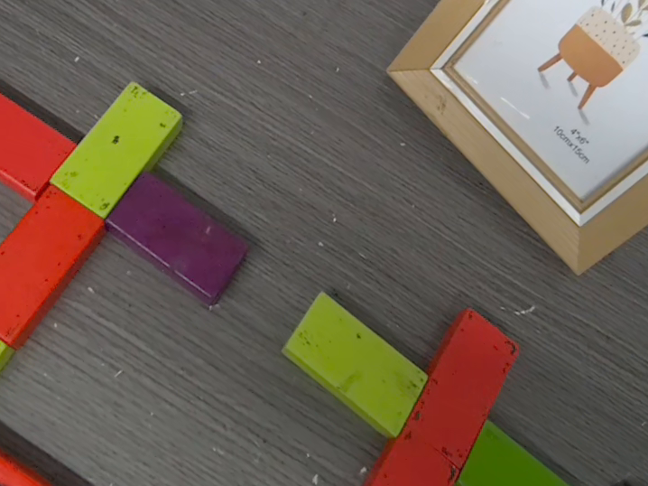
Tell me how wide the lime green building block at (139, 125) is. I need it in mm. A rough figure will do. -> 30 mm
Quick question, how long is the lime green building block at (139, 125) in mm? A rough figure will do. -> 57 mm
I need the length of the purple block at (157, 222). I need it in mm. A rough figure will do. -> 60 mm
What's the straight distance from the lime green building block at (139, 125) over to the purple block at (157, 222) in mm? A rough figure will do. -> 45 mm
